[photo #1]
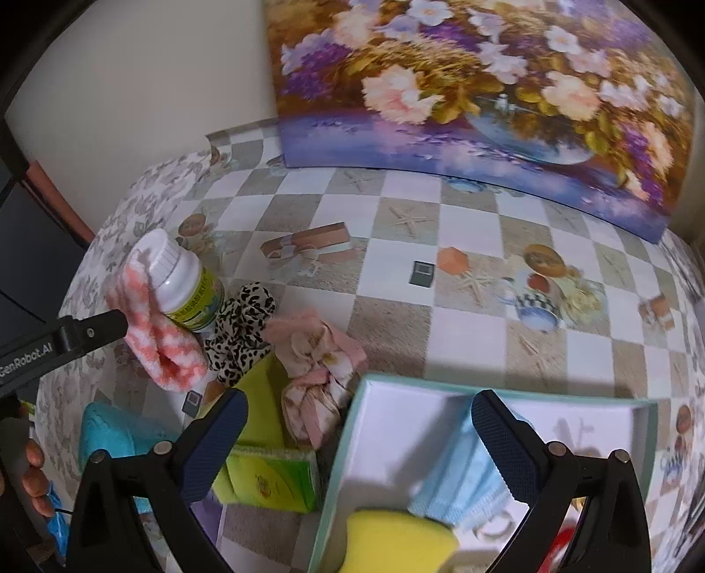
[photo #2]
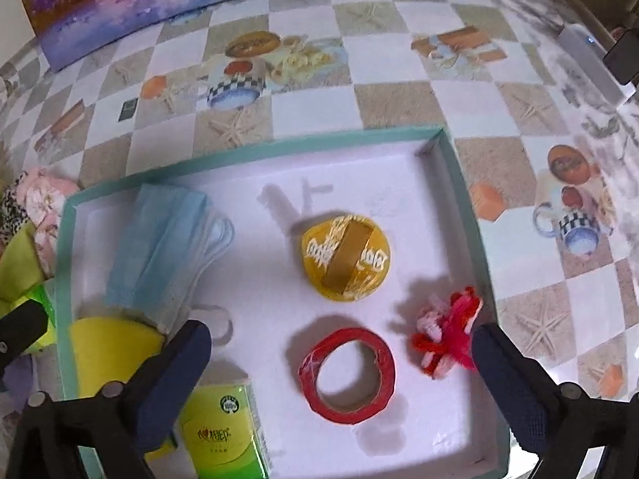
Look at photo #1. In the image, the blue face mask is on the right.
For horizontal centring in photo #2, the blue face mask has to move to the right.
